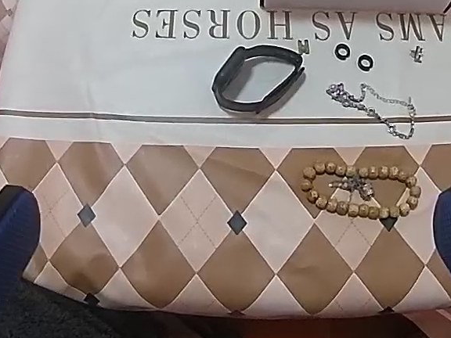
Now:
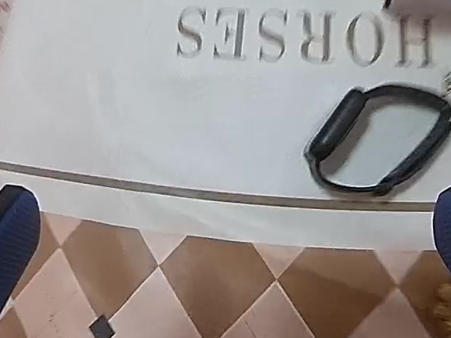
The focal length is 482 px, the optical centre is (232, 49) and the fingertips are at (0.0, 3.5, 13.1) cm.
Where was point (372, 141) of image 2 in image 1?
[253, 83]
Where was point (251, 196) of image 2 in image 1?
[180, 118]
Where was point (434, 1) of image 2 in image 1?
[290, 0]
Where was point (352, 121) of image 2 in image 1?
[240, 68]
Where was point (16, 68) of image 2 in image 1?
[22, 49]
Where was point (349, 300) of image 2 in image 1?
[247, 180]
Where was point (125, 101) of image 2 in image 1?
[99, 65]
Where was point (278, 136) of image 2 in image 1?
[195, 80]
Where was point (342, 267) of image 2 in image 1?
[240, 159]
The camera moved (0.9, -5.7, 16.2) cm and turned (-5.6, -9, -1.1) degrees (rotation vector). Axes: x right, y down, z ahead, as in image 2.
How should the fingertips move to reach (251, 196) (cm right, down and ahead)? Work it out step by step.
Match in image 1: (180, 118)
Lens distortion: small
With the camera's turn undone = (180, 118) rotated by (5.6, 9, 1.1) degrees = (255, 70)
Parallax in y = 70 - 196 = -126 px
Pixels from centre = 70 - 49 = 21 px
Depth = (focal length * move down - pixels from centre * move ahead) / parallax = (482 * (-5.7) - 21 * 16.2) / (-126) = (-2747.4 - 340.2) / (-126) = -3087.6 / (-126) = 24.5 cm
Right of the camera ~ 1.0 cm
Down from the camera ~ 7.8 cm
Offset = (right, down, depth) - fingertips = (1.0, 7.8, 24.5) - (0.0, 3.5, 13.1) = (1.0, 4.3, 11.4) cm
Between the fingers? no
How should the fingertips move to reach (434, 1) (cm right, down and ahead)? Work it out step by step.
Match in image 1: (290, 0)
Lens distortion: too large to triangulate
Estimated depth ~ 24.4 cm
Right of the camera ~ 10.9 cm
Down from the camera ~ -2.6 cm
Offset = (right, down, depth) - fingertips = (10.9, -2.6, 24.4) - (0.0, 3.5, 13.1) = (10.9, -6.1, 11.3) cm
Between the fingers? no
